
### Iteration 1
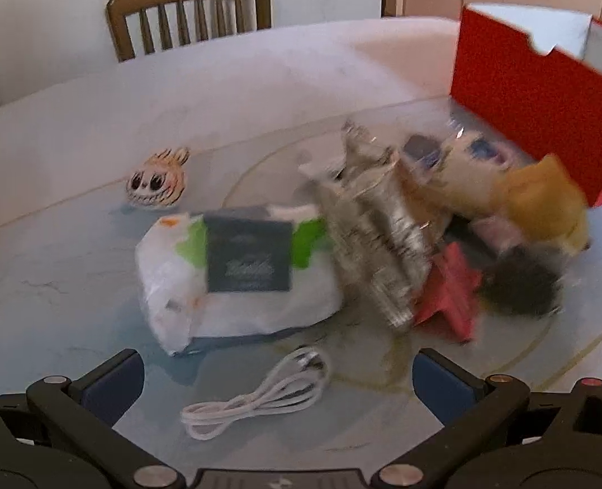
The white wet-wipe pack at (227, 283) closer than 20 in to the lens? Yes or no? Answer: yes
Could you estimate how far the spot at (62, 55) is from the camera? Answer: 37.6 in
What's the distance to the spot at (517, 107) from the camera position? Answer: 13.3 in

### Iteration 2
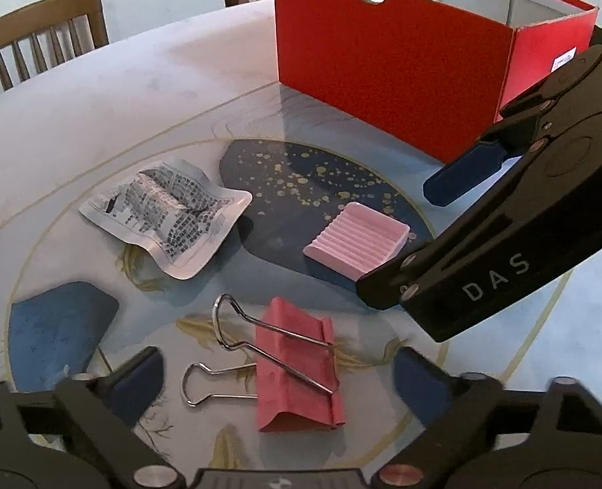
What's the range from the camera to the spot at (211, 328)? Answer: 7.5 in
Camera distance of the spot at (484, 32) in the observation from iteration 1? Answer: 13.2 in

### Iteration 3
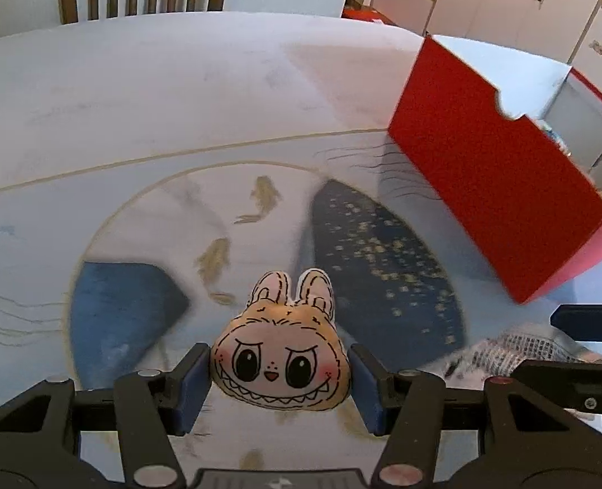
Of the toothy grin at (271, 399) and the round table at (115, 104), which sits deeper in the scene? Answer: the round table
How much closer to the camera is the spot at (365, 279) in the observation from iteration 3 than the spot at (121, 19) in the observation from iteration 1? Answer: 26.6 in
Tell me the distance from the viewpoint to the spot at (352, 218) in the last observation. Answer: 11.8 in
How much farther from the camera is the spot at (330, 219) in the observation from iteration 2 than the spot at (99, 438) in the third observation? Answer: 2.8 in
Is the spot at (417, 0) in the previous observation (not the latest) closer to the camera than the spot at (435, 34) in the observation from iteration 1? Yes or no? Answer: yes
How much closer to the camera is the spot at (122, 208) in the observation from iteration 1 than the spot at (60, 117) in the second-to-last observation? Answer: 1.9 in
